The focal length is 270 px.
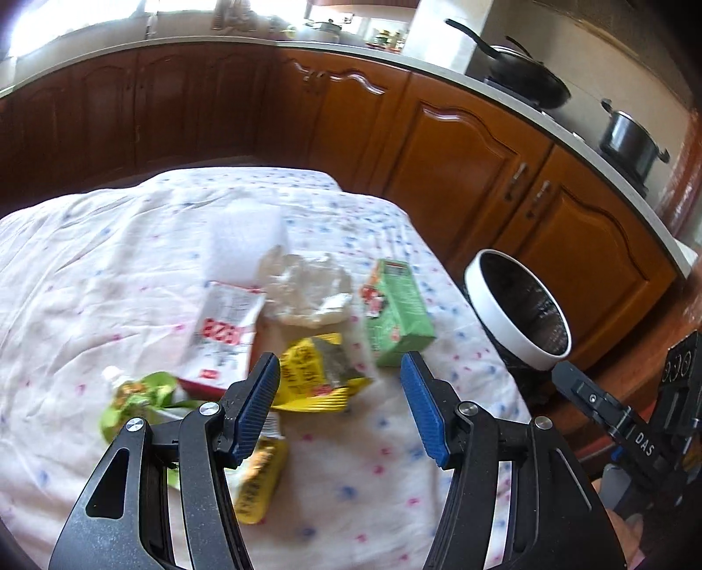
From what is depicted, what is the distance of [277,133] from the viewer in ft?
3.949

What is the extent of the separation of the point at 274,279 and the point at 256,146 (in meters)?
1.521

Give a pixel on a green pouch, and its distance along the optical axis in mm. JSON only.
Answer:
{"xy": [135, 399], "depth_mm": 120}

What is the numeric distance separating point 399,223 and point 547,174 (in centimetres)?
44.1

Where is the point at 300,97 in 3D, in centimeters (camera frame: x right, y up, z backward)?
(-16.7, 85.3, -98.8)

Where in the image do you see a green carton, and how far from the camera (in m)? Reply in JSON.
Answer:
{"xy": [397, 307], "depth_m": 0.207}

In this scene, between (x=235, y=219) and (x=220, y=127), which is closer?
(x=235, y=219)

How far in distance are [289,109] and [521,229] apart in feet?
3.655

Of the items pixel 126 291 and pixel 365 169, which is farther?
pixel 365 169

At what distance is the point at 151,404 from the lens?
0.401ft

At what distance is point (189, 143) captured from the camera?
1135 mm

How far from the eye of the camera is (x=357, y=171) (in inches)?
36.16

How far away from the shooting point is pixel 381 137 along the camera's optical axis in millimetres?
783

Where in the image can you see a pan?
[527,80]

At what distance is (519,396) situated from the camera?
0.228m

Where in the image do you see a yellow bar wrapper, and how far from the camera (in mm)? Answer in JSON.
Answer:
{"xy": [259, 478], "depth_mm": 113}

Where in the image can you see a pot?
(626,135)

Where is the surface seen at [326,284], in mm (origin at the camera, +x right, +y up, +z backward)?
(-9, 3, -216)

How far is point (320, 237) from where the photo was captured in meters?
0.317

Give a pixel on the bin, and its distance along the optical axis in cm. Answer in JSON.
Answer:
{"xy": [517, 307], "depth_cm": 40.5}

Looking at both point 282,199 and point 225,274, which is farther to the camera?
point 282,199

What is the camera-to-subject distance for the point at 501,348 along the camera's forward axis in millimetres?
273

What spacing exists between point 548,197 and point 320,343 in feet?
2.130
